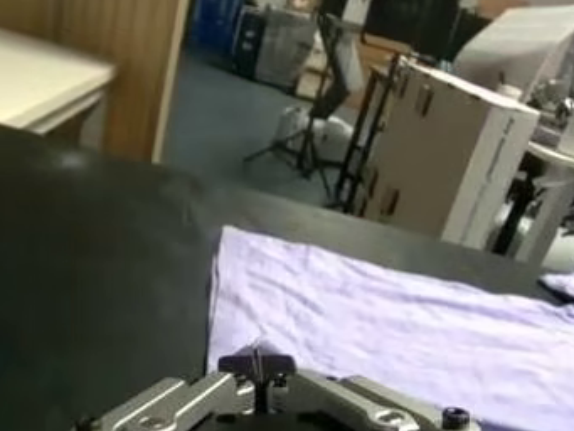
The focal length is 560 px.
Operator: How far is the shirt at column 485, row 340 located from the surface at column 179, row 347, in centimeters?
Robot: 23.4 cm.
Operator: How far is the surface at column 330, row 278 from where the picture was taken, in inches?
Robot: 17.2 in.
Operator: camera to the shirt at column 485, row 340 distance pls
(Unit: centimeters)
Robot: 41.9 cm.
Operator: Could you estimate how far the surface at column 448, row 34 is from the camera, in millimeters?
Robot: 2055 mm.
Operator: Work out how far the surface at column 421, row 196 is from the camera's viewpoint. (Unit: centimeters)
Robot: 151.6 cm.
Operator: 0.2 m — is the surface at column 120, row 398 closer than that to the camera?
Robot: No.
